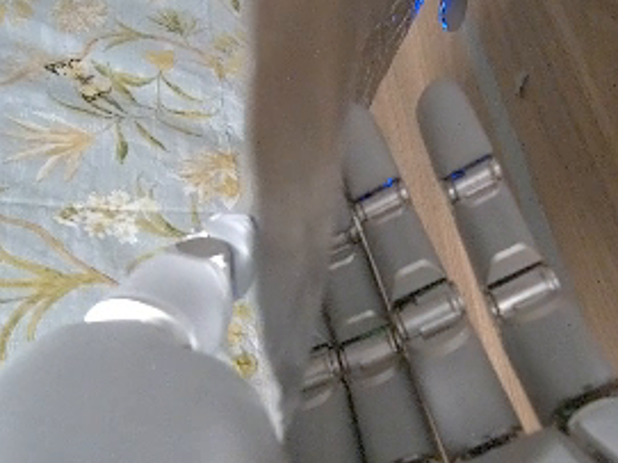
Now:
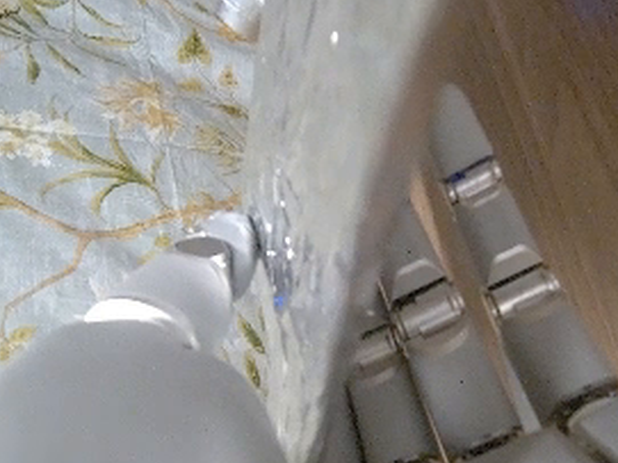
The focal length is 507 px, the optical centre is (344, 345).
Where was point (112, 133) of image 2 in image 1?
[193, 206]
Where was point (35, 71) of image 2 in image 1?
[123, 150]
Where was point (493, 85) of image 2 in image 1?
[587, 165]
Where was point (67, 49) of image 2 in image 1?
[152, 125]
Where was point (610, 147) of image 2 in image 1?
out of view
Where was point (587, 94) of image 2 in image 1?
out of view
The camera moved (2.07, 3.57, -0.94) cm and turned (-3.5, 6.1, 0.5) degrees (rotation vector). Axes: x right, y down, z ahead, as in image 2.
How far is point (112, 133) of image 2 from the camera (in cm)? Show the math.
Same point in image 1: (193, 206)
Lens distortion: small, but non-square pixels can throw off triangulation
Depth: about 58.3 cm
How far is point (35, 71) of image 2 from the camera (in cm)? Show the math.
Same point in image 1: (123, 150)
Lens distortion: small, but non-square pixels can throw off triangulation
Depth: about 58.3 cm
